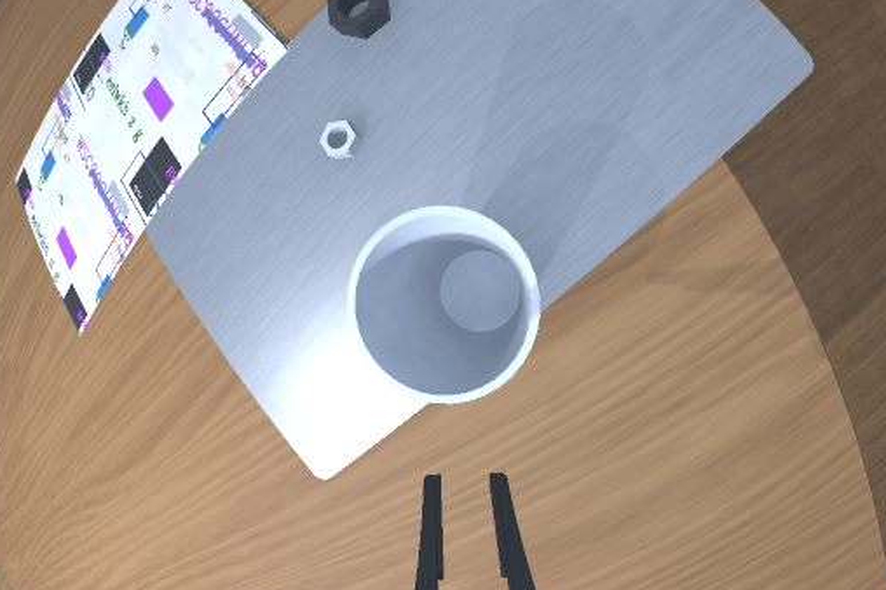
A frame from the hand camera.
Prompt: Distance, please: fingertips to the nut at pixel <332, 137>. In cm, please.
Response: Around 20.3 cm to the nut at pixel <332, 137>.

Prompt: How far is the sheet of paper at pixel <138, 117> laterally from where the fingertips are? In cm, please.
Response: Should be 23.2 cm to the left.

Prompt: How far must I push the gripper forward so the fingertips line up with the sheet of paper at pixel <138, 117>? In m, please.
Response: Close to 0.241 m.

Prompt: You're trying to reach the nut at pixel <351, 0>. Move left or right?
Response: Left for the nut at pixel <351, 0>.

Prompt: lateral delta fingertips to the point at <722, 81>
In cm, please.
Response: Estimate: 14.5 cm to the right.

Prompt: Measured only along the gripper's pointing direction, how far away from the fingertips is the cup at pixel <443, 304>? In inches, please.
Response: Around 5.0 in to go.

